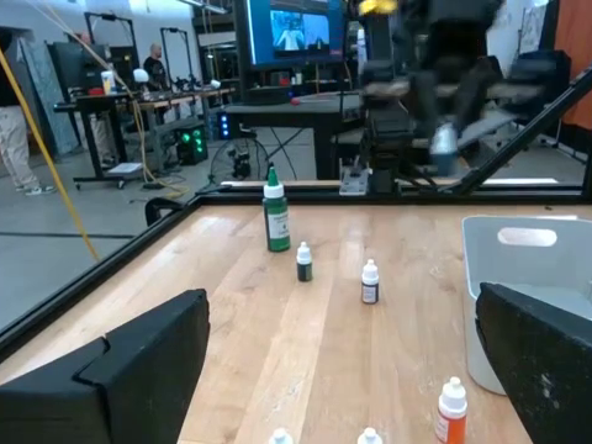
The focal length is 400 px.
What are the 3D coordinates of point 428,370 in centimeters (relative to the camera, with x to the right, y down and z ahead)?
(11.3, 12.7, 33.6)

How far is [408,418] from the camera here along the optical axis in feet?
0.954

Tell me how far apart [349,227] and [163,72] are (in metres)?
4.350

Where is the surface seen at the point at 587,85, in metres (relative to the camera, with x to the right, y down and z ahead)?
(0.461, -0.216, 0.618)

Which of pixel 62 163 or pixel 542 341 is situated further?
pixel 62 163

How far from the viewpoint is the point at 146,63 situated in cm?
435.2

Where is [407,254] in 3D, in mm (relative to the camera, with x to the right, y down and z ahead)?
(153, 45, 543)

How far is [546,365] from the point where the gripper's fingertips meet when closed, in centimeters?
5.0

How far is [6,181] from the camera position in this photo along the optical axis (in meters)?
4.963

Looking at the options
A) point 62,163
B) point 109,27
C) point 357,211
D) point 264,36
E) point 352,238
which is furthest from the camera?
point 62,163

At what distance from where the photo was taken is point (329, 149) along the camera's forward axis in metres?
1.156

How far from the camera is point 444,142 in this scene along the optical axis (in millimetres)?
390

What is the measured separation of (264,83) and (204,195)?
0.636 metres

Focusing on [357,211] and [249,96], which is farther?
[249,96]

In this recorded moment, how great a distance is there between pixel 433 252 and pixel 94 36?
5120 mm

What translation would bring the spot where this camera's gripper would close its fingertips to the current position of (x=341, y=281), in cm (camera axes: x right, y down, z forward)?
(4.3, 5.4, 38.2)

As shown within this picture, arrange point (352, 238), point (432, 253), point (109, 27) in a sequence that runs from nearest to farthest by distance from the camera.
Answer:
point (432, 253) → point (352, 238) → point (109, 27)

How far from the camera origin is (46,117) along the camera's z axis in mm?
5083

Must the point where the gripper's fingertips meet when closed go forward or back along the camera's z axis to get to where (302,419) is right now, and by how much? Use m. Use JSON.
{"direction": "forward", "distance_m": 0.188}

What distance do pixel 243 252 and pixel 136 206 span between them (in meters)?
3.311

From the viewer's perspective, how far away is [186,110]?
15.646 feet

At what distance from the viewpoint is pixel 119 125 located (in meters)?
4.364

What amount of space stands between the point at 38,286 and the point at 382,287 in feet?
8.127

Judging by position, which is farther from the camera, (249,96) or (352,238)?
(249,96)

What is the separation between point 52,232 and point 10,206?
3.832ft

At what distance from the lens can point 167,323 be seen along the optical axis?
0.082 metres

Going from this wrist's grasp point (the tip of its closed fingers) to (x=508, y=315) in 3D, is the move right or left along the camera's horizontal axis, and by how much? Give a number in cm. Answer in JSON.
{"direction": "right", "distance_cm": 3.6}
